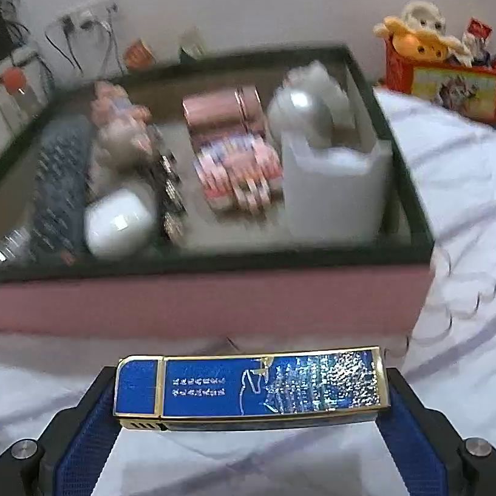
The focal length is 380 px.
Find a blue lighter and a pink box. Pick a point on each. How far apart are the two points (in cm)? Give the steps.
Blue lighter: at (255, 387), depth ≈ 9.8 cm
Pink box: at (183, 300), depth ≈ 15.7 cm
Gap in the image plane ≈ 3.5 cm
Depth gap = 15.7 - 9.8 = 5.9 cm
Total distance = √(gap in the image plane² + depth gap²) = √(3.5² + 5.9²) = 6.9 cm
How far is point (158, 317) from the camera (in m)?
0.168
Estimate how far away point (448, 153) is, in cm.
24.0
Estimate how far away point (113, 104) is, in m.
0.267
